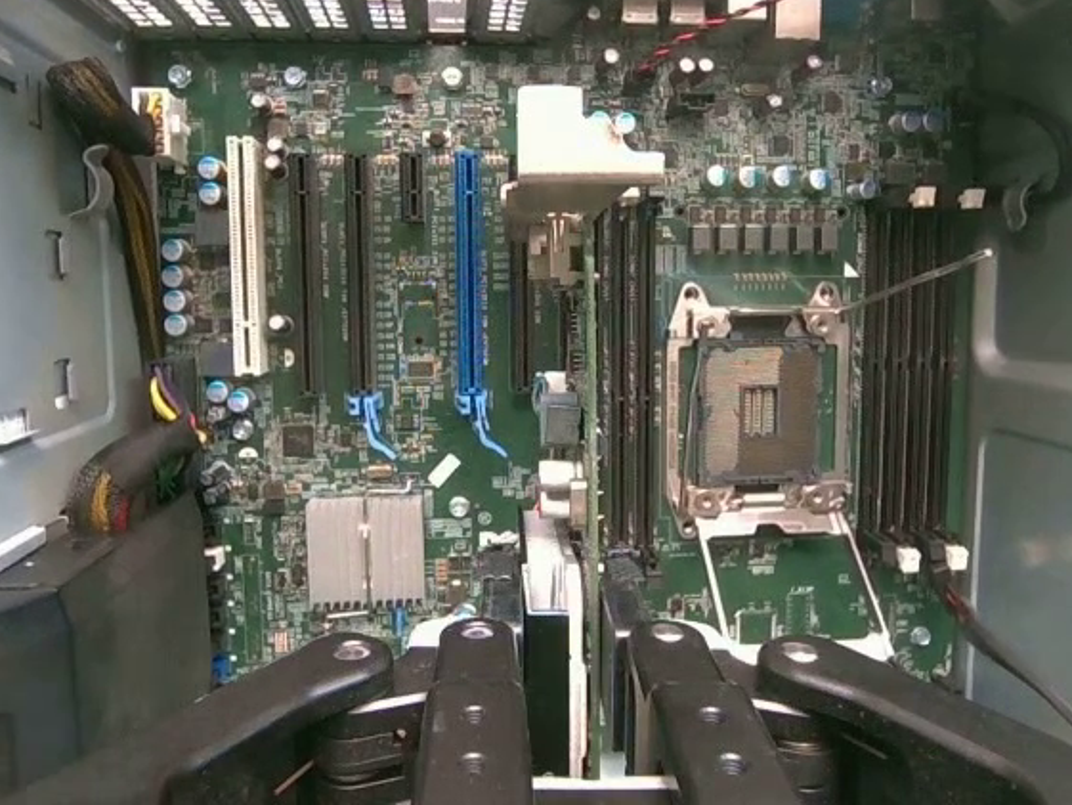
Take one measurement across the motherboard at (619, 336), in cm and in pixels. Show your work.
Real size: about 31.7 cm
Opposite edges: (169, 338), (964, 336)
Size in the image = sqrt((964 - 169)^2 + (338 - 336)^2) = 795 px
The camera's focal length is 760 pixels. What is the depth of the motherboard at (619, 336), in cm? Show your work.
Depth = focal length * real size / size in the image = 760 * 31.7 / 795 = 30.3 cm
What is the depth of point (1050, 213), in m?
0.27
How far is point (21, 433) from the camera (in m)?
0.20
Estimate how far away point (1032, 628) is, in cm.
28.0
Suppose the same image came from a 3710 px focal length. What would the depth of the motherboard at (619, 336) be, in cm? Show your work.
Depth = focal length * real size / size in the image = 3710 * 31.7 / 795 = 147.9 cm
